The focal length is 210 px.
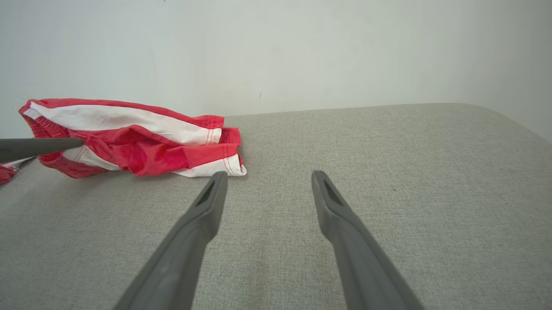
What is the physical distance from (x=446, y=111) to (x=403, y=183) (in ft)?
0.81

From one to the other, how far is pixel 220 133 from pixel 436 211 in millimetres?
255

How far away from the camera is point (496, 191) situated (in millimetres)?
202

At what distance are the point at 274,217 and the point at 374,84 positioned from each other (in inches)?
17.98

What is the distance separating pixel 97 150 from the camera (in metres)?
0.25

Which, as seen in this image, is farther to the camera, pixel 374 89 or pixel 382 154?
pixel 374 89

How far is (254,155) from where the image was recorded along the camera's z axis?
29.2 cm

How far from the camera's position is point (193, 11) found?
467mm

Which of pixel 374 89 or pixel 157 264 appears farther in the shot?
pixel 374 89

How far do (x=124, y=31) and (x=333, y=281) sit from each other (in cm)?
66.3

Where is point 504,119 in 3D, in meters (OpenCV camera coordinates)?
(0.390, -0.059, 0.341)

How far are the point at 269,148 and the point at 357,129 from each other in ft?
0.46

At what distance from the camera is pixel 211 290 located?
0.16 metres

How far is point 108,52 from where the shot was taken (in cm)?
53.1

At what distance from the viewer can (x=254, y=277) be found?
6.57 inches

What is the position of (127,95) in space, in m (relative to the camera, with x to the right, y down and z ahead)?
(-0.417, -0.165, 0.591)

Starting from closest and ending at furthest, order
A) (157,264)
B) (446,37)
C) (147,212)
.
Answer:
(157,264)
(147,212)
(446,37)

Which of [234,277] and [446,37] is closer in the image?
[234,277]

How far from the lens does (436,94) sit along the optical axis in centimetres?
51.1

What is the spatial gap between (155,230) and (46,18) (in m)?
0.69

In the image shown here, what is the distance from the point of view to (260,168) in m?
0.27

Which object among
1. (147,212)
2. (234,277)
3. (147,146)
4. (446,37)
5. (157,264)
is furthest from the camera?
(446,37)

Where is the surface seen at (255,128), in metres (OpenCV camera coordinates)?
(-0.033, -0.042, 0.365)
